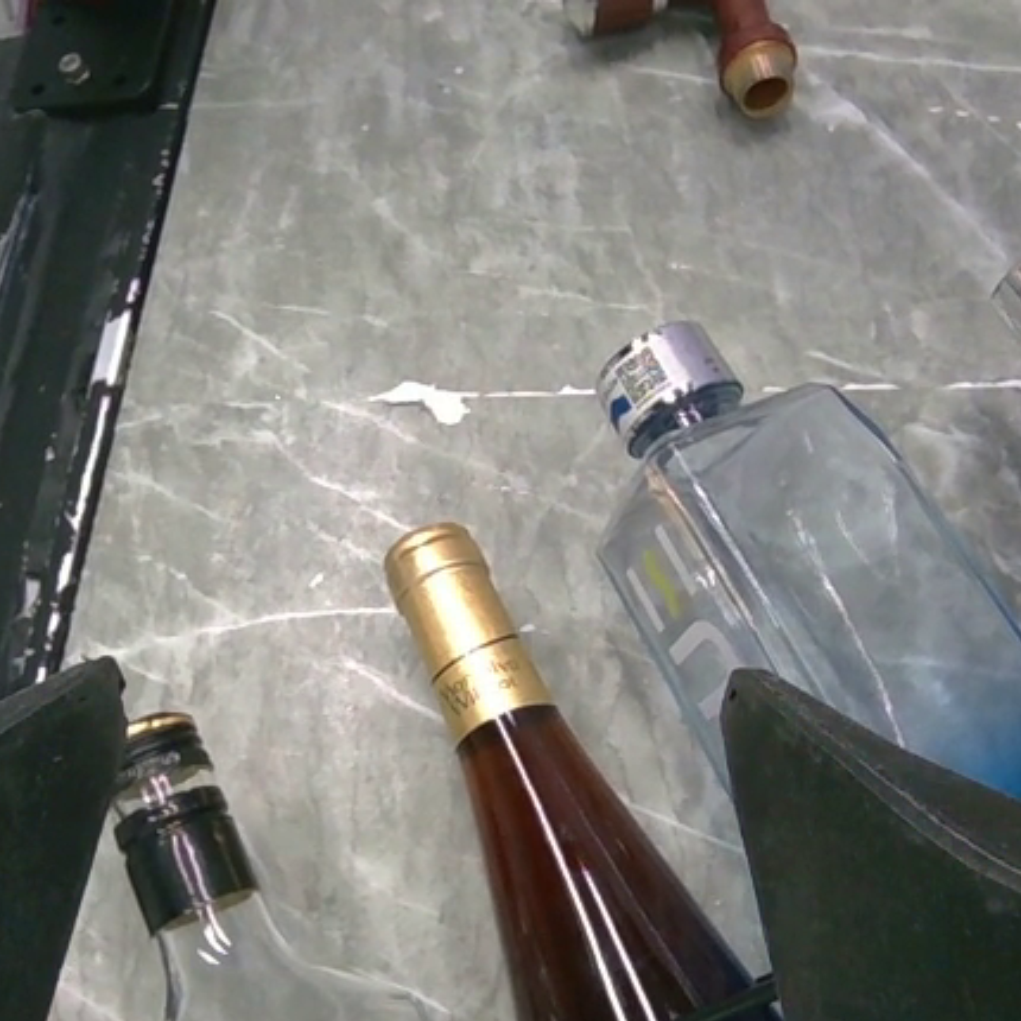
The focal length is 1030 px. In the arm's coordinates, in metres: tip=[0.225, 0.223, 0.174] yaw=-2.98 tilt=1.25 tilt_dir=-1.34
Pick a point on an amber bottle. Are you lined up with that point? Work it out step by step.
Amber bottle: pixel (623, 962)
Spot straight below the gripper: (532, 810)
Offset right in the picture ≈ 0.021 m
Offset up in the picture ≈ -0.036 m
Picture right, in the arm's axes = (cos(yaw), sin(yaw)) = (cos(-2.98), sin(-2.98)) = (-0.987, -0.161)
Picture up, in the arm's axes = (-sin(yaw), cos(yaw)) = (0.161, -0.987)
Move = offset right * picture right + offset up * picture up = 0.021 * (-0.987, -0.161) + (-0.036) * (0.161, -0.987) = (-0.027, 0.032) m
Target = tip + move = (0.225, 0.223) + (-0.027, 0.032) = (0.198, 0.255) m
Distance to move = sqrt((-0.027)^2 + 0.032^2) = 0.042 m
Lined up (within 0.02 m)? 0.042 >= 0.02, so no
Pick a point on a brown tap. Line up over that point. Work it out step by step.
Brown tap: pixel (753, 48)
Spot straight below the gripper: (532, 810)
Offset right in the picture ≈ 0.080 m
Offset up in the picture ≈ 0.260 m
Picture right, in the arm's axes = (cos(yaw), sin(yaw)) = (cos(-2.98), sin(-2.98)) = (-0.987, -0.161)
Picture up, in the arm's axes = (-sin(yaw), cos(yaw)) = (0.161, -0.987)
Move = offset right * picture right + offset up * picture up = 0.080 * (-0.987, -0.161) + 0.260 * (0.161, -0.987) = (-0.037, -0.270) m
Target = tip + move = (0.225, 0.223) + (-0.037, -0.270) = (0.188, -0.047) m
Distance to move = sqrt((-0.037)^2 + (-0.270)^2) = 0.273 m
Lined up to begin with (within 0.02 m)? 0.273 >= 0.02, so no
